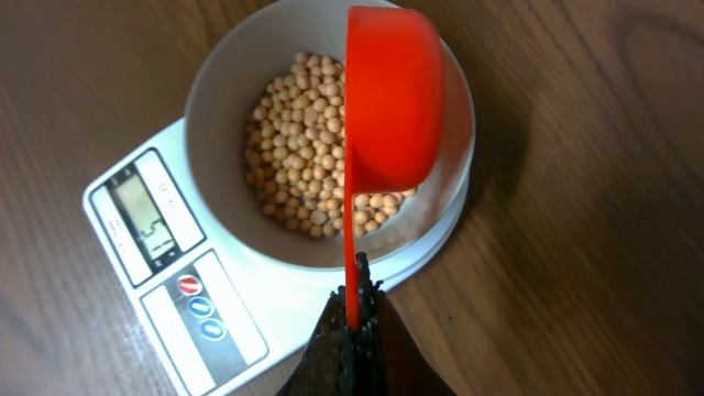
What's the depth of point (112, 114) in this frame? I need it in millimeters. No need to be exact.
244
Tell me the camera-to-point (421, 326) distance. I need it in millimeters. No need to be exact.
211
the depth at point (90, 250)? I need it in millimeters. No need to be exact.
231
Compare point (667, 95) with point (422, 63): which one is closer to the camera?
point (422, 63)
